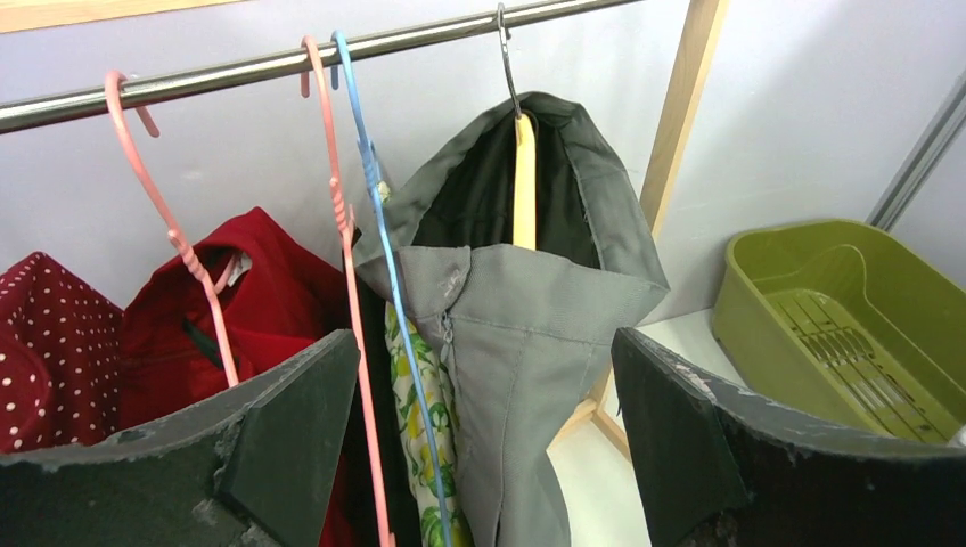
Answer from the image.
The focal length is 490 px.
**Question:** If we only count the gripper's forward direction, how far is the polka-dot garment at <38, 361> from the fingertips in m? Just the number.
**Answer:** 0.048

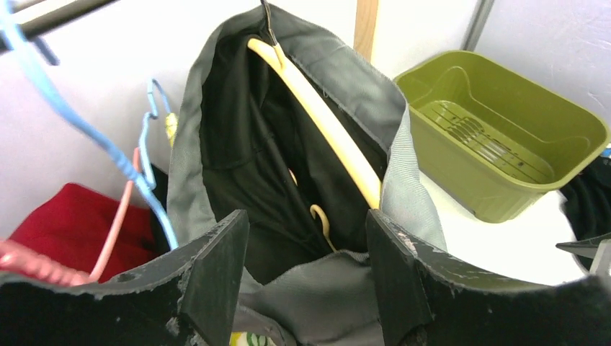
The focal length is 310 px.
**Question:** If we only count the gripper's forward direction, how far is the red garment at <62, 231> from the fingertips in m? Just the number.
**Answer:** 0.104

